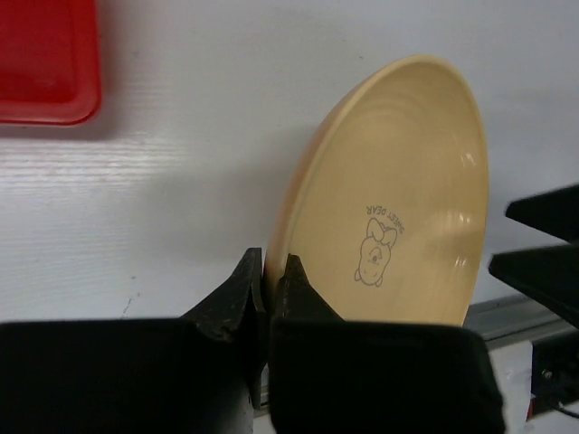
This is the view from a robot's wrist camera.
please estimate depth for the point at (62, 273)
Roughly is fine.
28cm.
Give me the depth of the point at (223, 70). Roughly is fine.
30cm.
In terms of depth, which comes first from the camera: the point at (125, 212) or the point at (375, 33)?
The point at (125, 212).
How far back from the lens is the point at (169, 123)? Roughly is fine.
29cm.
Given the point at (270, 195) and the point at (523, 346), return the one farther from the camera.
The point at (523, 346).
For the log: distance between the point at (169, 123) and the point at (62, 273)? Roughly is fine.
15cm.
